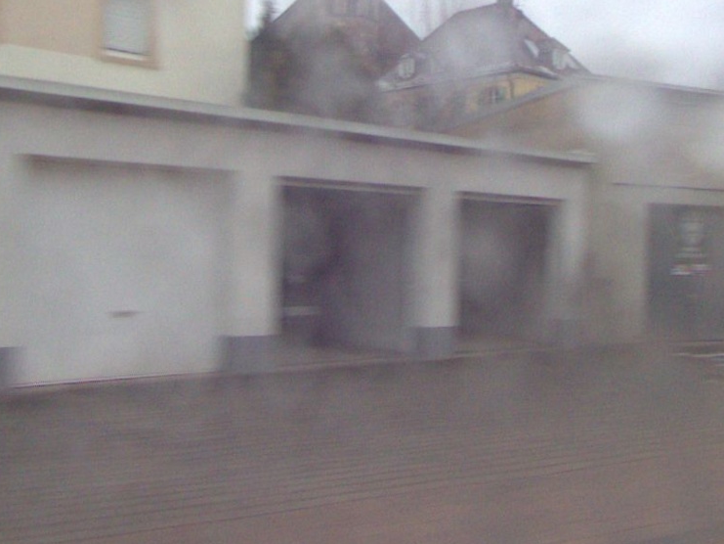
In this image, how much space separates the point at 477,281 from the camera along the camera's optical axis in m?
16.4

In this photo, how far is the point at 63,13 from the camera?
1800 centimetres

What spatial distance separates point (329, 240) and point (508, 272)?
10.6 ft

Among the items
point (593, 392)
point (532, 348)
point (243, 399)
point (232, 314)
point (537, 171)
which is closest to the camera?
point (243, 399)

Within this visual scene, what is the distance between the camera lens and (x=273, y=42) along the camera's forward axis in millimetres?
20568

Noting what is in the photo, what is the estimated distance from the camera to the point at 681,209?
16.0 m

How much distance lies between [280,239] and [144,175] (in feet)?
10.4

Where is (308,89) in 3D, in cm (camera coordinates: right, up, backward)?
(-111, 355, -1934)

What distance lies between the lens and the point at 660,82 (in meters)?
15.4

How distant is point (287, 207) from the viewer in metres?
15.0

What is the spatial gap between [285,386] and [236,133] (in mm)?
2816

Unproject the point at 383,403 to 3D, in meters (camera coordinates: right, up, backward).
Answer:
(0.18, -1.09, -8.42)

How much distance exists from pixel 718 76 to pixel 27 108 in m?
11.7

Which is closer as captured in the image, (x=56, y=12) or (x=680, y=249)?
(x=680, y=249)

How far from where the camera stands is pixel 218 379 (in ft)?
32.6

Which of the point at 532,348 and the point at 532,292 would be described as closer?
the point at 532,348

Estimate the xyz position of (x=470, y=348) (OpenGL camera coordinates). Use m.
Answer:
(1.44, -0.98, -12.92)

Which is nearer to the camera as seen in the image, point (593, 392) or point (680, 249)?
point (593, 392)

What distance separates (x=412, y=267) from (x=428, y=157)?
4.51ft

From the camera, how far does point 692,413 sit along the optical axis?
26.3ft

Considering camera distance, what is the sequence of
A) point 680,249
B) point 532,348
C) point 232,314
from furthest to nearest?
point 680,249 → point 532,348 → point 232,314

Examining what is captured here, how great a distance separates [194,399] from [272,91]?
1223 centimetres

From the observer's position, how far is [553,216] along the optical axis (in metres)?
14.3
